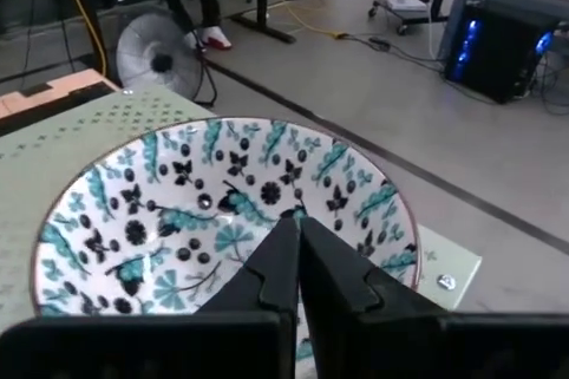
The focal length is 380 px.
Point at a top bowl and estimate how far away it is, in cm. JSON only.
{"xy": [161, 219], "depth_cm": 16.9}
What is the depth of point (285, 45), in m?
3.137
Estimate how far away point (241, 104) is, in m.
2.391
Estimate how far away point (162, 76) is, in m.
1.897
